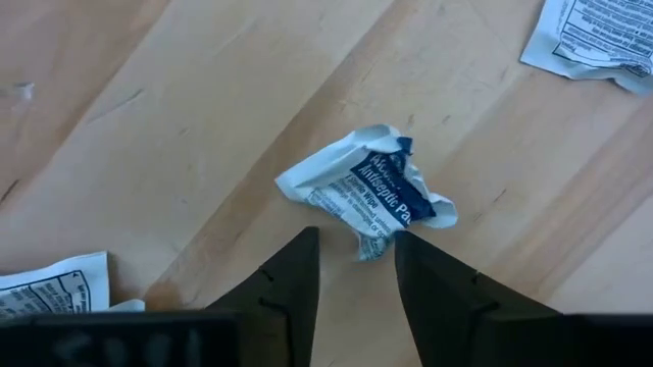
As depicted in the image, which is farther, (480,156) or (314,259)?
(480,156)

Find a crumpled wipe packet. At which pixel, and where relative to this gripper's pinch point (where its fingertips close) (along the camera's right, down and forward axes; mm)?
(369, 191), offset (2, -18, -7)

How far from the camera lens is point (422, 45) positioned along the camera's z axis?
9.8 centimetres

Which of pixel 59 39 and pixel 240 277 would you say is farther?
pixel 240 277

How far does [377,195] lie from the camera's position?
10.4cm

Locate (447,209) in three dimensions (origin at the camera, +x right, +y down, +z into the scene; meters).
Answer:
(0.040, 0.008, 0.111)

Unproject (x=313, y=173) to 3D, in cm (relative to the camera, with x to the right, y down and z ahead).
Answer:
(-0.5, -0.4, 10.2)

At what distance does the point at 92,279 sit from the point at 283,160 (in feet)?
0.225

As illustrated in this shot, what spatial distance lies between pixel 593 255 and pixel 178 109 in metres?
0.165

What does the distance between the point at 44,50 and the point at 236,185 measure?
59mm

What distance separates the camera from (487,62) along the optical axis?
0.338 feet

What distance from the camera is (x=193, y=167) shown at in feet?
0.322

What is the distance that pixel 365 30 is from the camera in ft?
0.309

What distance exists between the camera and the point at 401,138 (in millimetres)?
102

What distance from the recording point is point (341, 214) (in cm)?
10.6

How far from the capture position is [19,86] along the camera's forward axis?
85 millimetres
